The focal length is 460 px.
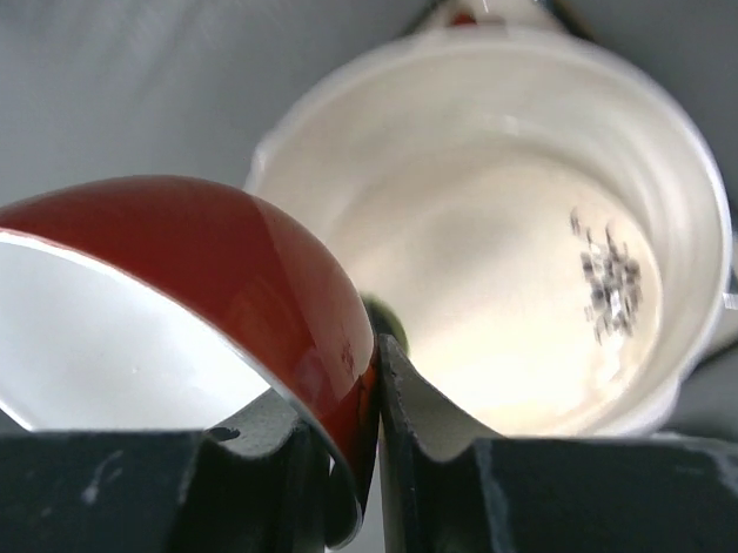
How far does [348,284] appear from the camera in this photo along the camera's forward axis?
0.376 feet

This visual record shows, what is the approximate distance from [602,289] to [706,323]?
0.131 feet

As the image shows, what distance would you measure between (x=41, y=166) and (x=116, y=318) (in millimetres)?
197

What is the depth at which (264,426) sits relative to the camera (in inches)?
3.03

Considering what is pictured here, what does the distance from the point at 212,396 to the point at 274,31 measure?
17.2 cm

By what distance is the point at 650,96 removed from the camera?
15.1 cm

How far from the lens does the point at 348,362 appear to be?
0.10 meters

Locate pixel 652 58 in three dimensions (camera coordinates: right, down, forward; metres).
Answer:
(0.121, -0.093, 0.195)

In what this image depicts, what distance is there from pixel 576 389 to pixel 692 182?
4.10 inches

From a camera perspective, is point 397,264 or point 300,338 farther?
point 397,264

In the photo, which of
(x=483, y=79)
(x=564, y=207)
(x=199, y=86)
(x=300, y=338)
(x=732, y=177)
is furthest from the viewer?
(x=199, y=86)

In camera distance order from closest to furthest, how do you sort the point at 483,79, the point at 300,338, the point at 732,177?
the point at 300,338 < the point at 483,79 < the point at 732,177

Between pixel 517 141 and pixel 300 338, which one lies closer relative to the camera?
pixel 300 338

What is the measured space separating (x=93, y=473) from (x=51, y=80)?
0.978 ft

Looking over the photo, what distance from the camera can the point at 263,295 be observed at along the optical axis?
86 millimetres

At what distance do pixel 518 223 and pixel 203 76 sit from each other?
174 millimetres

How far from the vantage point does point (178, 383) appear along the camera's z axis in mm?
155

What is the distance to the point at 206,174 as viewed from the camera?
25.6 centimetres

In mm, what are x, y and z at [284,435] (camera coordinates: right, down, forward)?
(-13, 25, 73)

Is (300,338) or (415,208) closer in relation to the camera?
(300,338)

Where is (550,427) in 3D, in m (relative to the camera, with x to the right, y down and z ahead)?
(0.089, 0.075, 0.225)

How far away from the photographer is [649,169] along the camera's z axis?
166mm

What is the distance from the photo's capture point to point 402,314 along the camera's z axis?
0.729ft
